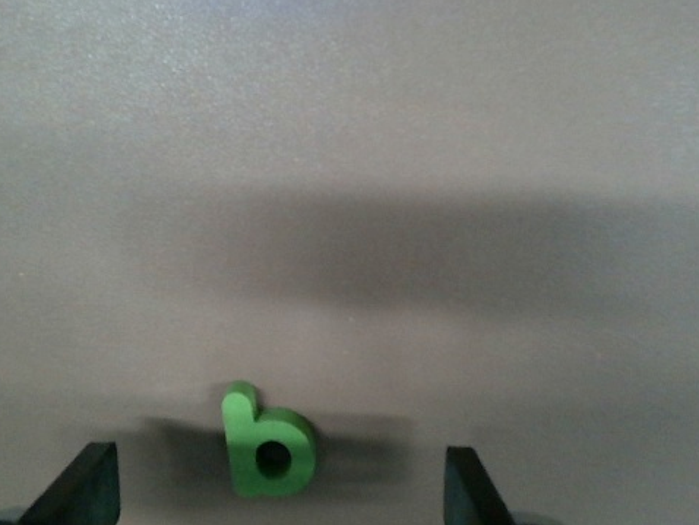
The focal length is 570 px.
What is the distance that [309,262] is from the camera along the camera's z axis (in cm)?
15.4

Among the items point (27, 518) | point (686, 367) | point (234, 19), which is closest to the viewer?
point (27, 518)

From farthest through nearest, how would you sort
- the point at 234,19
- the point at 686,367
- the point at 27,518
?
the point at 686,367 > the point at 234,19 > the point at 27,518

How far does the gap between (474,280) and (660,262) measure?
0.050 m

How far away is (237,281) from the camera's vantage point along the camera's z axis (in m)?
0.155

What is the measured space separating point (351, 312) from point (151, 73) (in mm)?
83

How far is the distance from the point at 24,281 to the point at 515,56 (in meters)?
0.146

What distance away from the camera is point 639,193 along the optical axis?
15.1 centimetres

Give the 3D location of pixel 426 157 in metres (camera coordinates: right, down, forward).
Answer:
(0.020, -0.028, 0.148)

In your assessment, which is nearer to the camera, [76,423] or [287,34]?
[287,34]

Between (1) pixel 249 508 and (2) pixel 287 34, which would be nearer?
(2) pixel 287 34

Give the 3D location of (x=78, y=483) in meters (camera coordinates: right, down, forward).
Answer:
(-0.061, 0.050, 0.125)

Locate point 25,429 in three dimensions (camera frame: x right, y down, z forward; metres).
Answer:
(-0.097, 0.050, 0.164)

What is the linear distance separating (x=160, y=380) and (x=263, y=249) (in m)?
0.050

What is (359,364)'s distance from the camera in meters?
0.160

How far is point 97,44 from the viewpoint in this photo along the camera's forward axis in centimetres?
14.2

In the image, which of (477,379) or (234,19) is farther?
(477,379)

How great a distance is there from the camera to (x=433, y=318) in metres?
0.158

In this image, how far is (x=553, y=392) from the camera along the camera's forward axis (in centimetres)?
16.2

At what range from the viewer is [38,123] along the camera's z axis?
5.74 inches

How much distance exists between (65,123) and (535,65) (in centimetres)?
12.3

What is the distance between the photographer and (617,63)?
14.4 cm

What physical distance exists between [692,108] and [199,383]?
0.494ft
